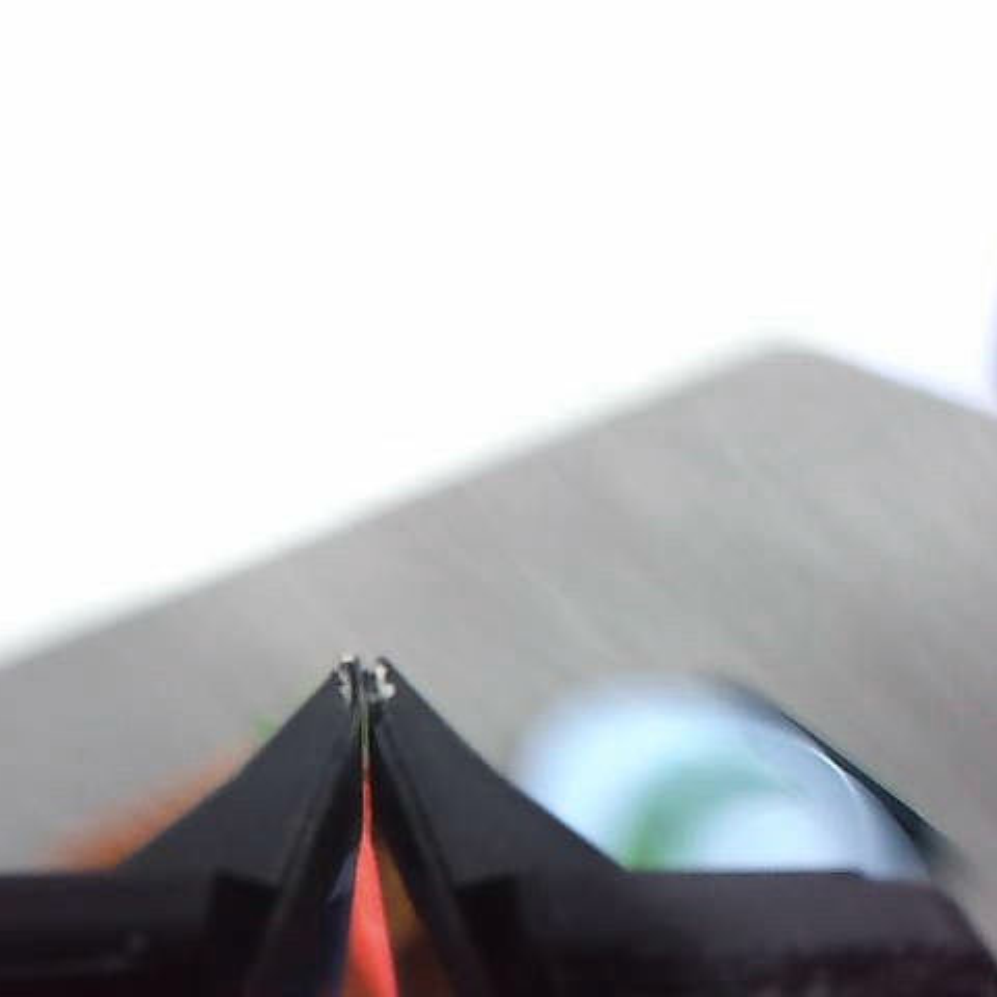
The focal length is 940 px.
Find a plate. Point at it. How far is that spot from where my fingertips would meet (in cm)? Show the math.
Where the fingertips would meet: pixel (372, 726), depth ≈ 12.3 cm
Plate: pixel (682, 779), depth ≈ 61.0 cm
Ahead = object depth - fingertip depth = 61.0 - 12.3 = 48.7 cm
Right of the fingertips ≈ 20.3 cm
Down from the fingertips ≈ 15.1 cm
Total distance = √(ahead² + right² + down²) = √(48.7² + 20.3² + 15.1²) = 54.9 cm
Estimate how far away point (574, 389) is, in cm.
102.1
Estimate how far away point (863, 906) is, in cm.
5.4
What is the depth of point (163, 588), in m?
0.82
